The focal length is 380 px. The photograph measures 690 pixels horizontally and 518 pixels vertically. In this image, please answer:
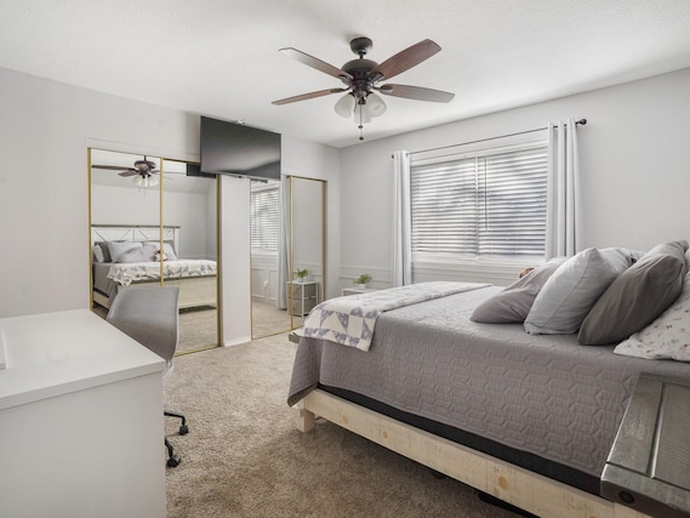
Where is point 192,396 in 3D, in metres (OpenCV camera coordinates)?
(-1.17, 1.06, 2.94)

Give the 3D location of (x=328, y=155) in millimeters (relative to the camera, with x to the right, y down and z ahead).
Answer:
(-236, -1469, 5390)

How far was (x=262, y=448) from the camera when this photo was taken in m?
2.19

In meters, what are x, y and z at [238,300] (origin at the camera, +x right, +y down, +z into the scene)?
(-1.25, 0.48, 4.47)

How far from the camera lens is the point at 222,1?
214 cm

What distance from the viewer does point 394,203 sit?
15.5ft

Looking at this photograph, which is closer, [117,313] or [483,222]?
[117,313]

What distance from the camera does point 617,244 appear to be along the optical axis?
3236mm

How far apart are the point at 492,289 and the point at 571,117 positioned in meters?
1.84

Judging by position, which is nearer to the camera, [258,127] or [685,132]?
[685,132]

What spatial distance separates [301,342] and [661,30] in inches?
119

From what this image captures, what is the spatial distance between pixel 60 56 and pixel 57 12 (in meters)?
0.66

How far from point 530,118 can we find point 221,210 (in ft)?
11.1

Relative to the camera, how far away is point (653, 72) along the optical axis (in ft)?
9.72

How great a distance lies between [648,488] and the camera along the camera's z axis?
0.60 meters

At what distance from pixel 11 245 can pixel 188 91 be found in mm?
1897

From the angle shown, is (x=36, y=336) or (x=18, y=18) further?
(x=18, y=18)

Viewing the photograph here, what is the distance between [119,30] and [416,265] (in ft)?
11.8

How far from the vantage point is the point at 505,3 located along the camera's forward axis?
2134 mm

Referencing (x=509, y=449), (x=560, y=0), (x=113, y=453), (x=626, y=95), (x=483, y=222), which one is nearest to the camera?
(x=113, y=453)

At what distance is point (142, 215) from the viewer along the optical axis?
148 inches

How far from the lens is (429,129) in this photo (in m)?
4.53

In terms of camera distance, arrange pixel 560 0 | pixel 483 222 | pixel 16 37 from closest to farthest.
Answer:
pixel 560 0
pixel 16 37
pixel 483 222
